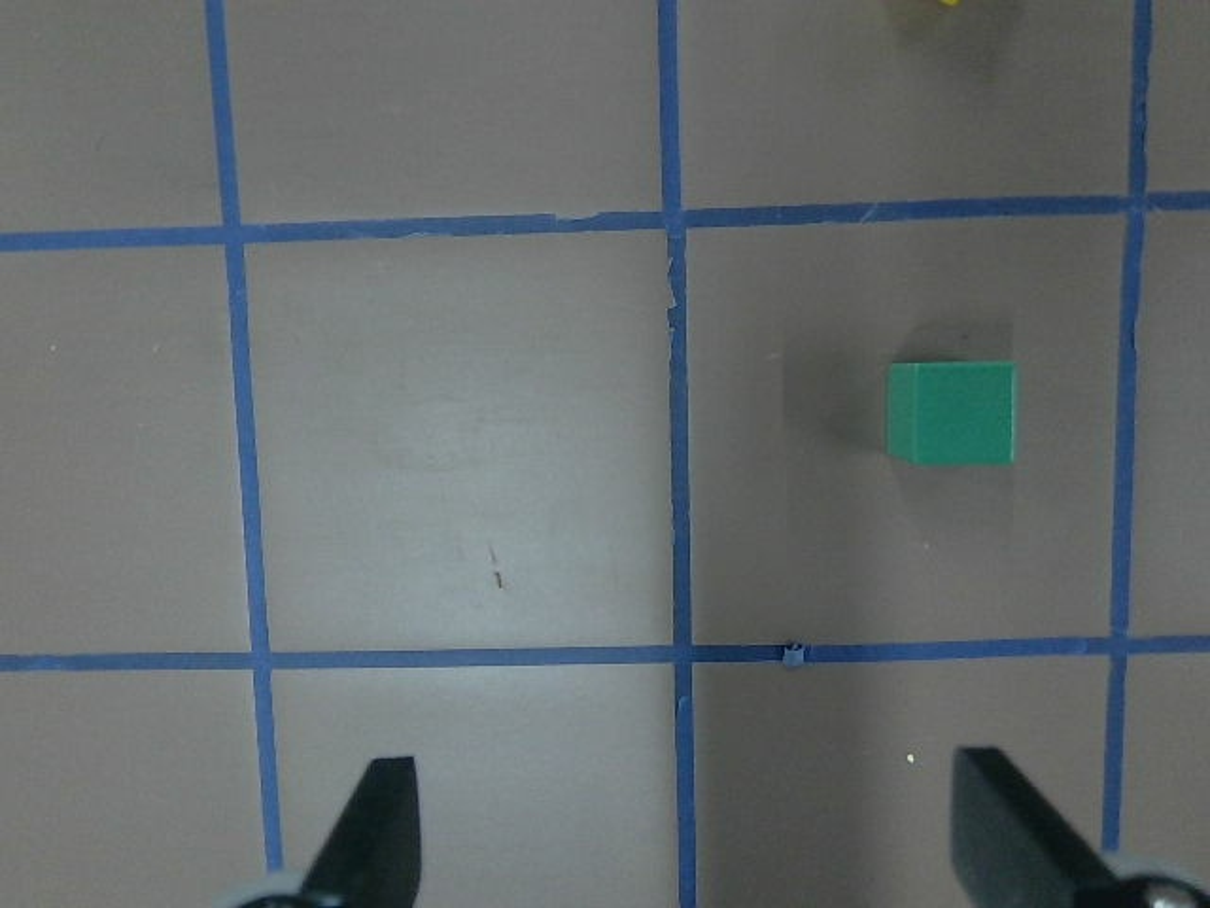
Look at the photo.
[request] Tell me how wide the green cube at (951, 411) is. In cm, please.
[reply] 6.1 centimeters
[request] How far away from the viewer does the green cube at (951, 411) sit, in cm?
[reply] 42.3 centimeters
